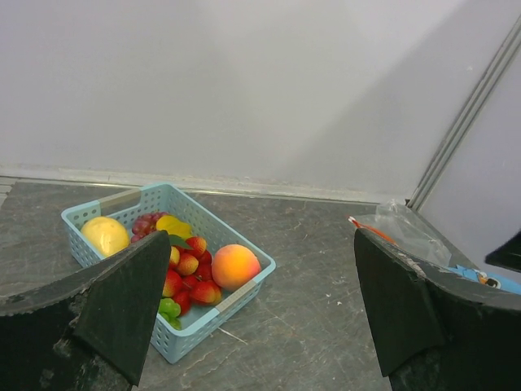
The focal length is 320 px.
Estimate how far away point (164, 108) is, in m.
0.70
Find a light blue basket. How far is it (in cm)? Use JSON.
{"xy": [172, 342], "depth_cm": 38.9}
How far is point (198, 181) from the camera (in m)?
0.82
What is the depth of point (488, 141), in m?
0.89
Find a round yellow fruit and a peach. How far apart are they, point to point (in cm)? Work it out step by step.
Round yellow fruit: pixel (106, 232), depth ~ 49.8 cm
Peach: pixel (236, 265), depth ~ 49.6 cm
Offset in the image plane ~ 21.2 cm
Depth offset = 49.8 - 49.6 = 0.2 cm
Distance = sqrt(offset in the image plane**2 + depth offset**2) = sqrt(21.2**2 + 0.2**2) = 21.2 cm
